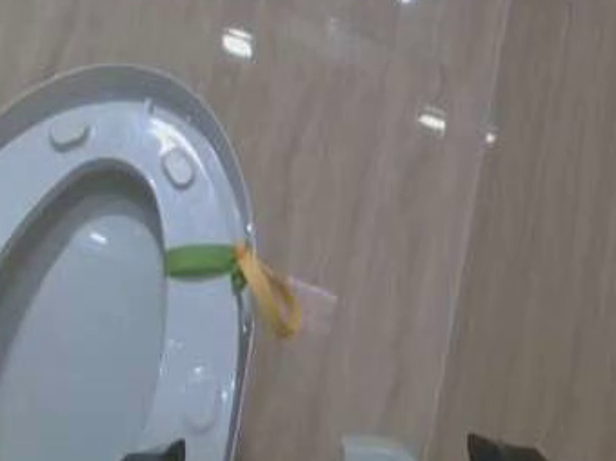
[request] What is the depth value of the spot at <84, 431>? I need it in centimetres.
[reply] ~61.7 centimetres
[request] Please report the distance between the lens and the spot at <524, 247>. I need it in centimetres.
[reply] ~70.3 centimetres
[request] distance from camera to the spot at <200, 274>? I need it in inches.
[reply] ~24.5 inches
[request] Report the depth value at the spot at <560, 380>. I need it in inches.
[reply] ~21.3 inches
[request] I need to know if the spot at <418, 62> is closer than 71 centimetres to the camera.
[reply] No
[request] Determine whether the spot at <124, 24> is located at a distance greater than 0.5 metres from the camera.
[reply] Yes
